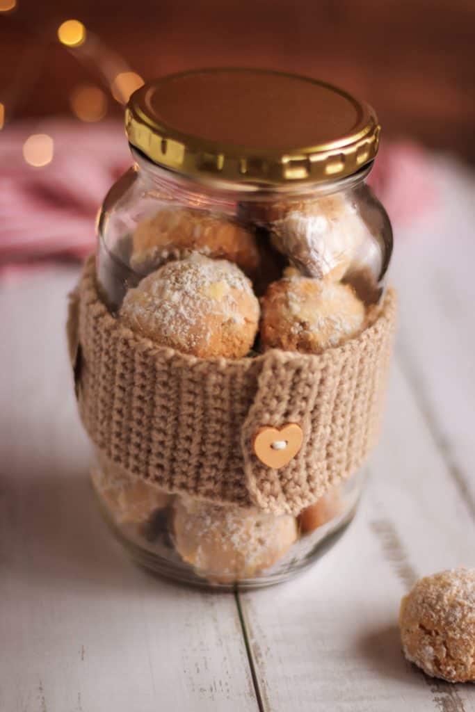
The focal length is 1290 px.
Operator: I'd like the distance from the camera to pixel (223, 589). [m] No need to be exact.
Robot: 0.42m.
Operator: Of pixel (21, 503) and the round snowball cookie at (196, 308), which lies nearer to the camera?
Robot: The round snowball cookie at (196, 308).
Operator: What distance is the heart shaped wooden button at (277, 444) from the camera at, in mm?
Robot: 382mm.
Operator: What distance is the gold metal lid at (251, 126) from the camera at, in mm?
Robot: 381mm.
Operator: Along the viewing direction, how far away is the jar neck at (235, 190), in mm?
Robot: 370mm.
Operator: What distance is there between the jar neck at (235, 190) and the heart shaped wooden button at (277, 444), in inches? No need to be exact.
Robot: 3in.
